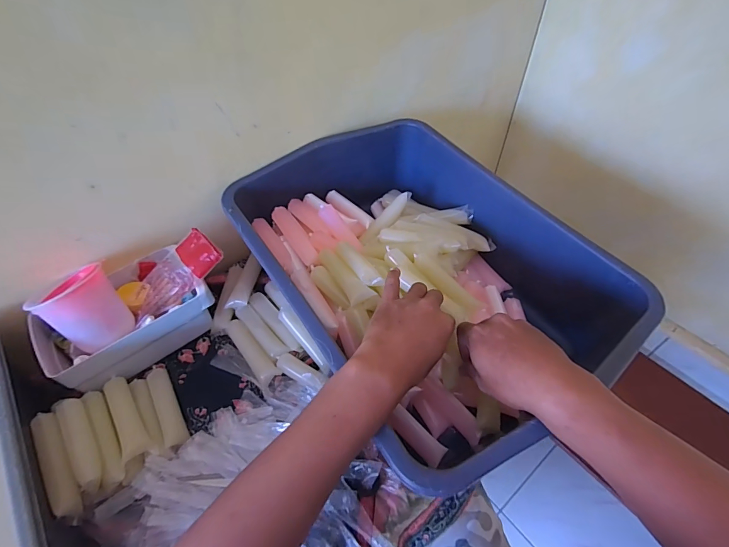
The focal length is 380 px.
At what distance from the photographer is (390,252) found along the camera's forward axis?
51.0cm

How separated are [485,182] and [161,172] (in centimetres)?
44.2

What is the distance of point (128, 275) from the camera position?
0.524 m

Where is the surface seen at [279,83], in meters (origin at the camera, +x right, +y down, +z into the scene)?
(-0.119, -0.266, 0.531)

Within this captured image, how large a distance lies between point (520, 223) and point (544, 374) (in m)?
0.277

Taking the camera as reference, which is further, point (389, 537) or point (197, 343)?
point (197, 343)

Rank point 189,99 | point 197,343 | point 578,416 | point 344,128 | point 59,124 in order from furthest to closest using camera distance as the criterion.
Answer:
point 344,128 → point 197,343 → point 189,99 → point 59,124 → point 578,416

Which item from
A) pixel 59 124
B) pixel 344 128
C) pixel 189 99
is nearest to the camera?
pixel 59 124

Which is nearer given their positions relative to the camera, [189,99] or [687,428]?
[189,99]

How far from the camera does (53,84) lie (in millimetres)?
377

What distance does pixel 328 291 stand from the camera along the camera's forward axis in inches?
19.73

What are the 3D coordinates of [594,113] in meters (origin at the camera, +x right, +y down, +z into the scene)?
(0.506, -0.351, 0.835)

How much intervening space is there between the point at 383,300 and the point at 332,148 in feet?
1.029

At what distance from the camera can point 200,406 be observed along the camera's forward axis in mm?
492

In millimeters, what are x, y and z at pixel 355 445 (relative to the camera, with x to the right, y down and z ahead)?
(-7, 139, 307)

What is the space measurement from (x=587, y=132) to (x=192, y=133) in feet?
2.753

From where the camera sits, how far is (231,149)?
1.715 ft

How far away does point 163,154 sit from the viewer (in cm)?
47.0

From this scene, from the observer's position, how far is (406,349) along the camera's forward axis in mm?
345

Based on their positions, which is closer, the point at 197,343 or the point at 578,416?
the point at 578,416

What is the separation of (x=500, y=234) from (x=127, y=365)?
0.549 m

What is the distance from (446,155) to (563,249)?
8.93 inches

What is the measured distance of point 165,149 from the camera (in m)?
0.469
